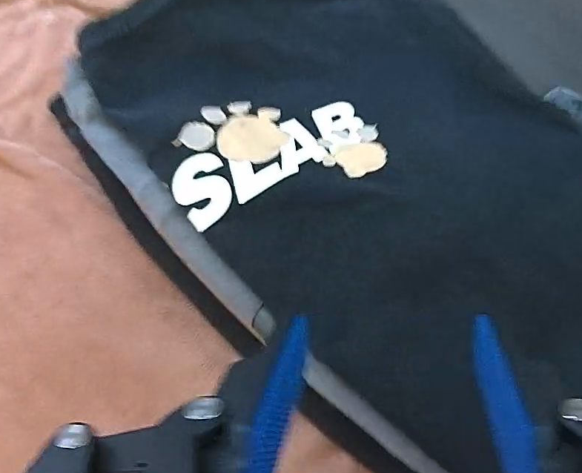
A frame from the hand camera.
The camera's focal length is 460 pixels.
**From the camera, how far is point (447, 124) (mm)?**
Somewhere near 262 mm.

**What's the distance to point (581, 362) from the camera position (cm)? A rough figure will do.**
Estimated at 19 cm.

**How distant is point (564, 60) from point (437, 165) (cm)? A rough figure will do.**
About 95 cm, straight-line.

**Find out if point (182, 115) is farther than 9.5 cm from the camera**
Yes

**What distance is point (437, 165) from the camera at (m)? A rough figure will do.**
Point (437, 165) sits about 0.24 m away.

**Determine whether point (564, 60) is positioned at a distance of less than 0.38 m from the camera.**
No

